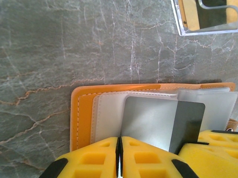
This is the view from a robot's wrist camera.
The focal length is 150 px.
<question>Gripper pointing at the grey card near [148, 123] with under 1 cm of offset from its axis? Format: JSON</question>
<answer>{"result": false}</answer>
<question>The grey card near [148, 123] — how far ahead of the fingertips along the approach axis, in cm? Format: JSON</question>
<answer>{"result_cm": 0.8}</answer>
